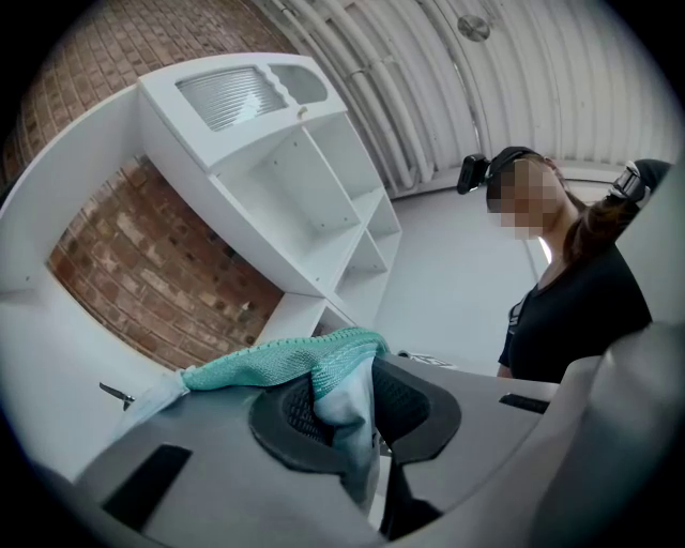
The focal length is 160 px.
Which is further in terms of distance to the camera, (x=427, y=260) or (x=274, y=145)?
(x=427, y=260)

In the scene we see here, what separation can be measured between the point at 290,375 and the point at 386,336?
0.805 m

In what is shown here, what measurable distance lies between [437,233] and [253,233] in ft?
3.781

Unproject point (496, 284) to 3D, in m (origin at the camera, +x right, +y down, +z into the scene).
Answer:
(0.754, 0.055, 0.656)

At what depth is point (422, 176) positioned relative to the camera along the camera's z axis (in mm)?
1146

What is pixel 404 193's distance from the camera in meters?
1.338

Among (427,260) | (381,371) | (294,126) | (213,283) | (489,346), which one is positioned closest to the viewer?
(381,371)

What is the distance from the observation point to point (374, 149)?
1168 millimetres

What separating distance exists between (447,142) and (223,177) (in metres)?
1.768

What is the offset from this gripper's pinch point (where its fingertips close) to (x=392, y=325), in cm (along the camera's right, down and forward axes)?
(22.7, 22.5, 70.9)

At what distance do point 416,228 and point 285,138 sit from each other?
1.101 m

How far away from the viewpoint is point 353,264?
857 mm

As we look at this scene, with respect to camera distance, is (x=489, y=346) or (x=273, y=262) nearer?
(x=273, y=262)

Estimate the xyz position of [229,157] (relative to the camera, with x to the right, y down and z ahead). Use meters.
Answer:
(-0.237, -0.232, 0.241)

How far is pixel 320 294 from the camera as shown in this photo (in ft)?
1.495

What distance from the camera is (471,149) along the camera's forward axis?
105.4 centimetres

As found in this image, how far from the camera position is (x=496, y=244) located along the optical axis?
776mm

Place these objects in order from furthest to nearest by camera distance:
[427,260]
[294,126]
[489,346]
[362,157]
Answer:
1. [427,260]
2. [362,157]
3. [489,346]
4. [294,126]

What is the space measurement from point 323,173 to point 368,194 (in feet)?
1.152

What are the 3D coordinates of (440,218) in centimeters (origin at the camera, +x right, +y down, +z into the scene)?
(73.4, -43.3, 115.1)

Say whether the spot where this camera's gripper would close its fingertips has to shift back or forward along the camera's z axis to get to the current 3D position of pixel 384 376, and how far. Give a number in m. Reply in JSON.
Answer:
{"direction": "back", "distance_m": 0.030}

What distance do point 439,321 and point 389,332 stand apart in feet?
0.847

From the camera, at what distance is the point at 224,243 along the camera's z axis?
1.602ft

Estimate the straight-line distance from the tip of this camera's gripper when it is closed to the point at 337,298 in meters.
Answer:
0.384

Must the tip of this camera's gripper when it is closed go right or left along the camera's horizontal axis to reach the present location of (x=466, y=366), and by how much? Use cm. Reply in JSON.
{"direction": "right", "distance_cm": 48.1}

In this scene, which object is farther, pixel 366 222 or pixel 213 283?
pixel 366 222

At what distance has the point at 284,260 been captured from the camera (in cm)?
36.5
